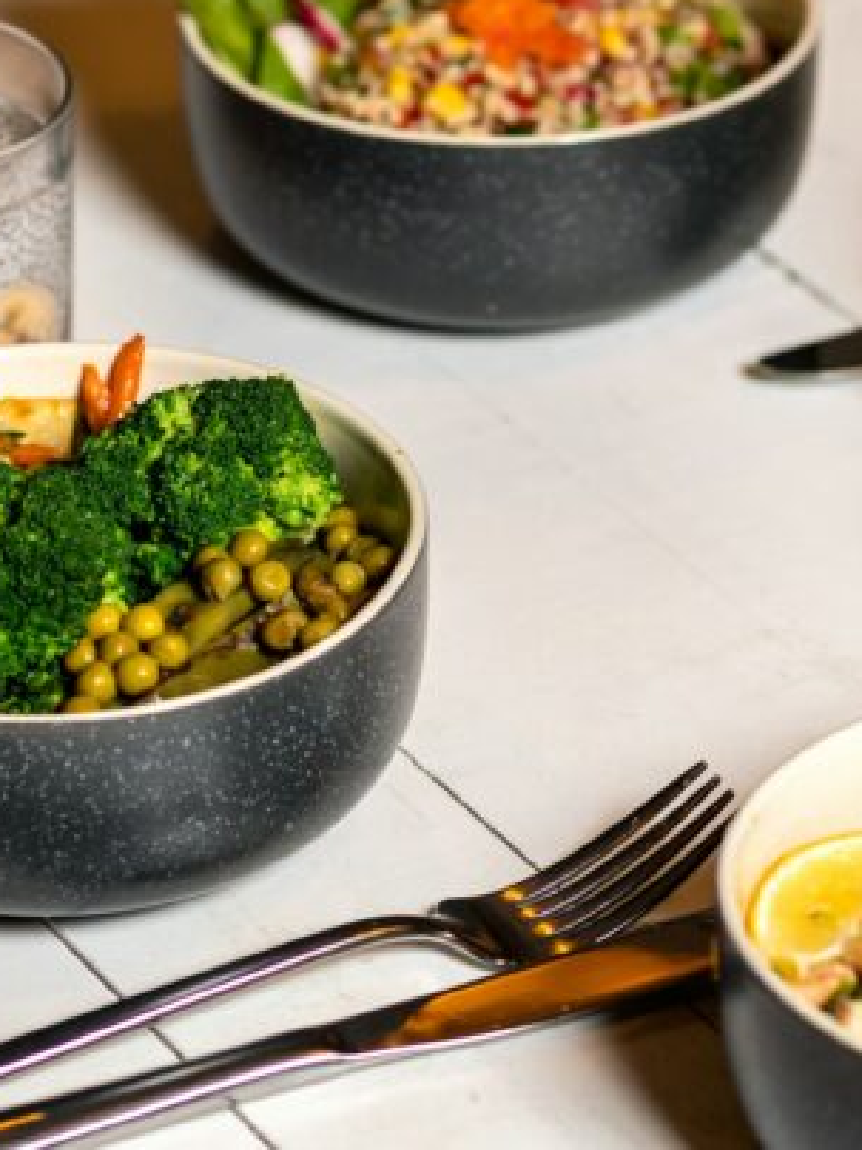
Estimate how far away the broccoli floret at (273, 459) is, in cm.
97.8
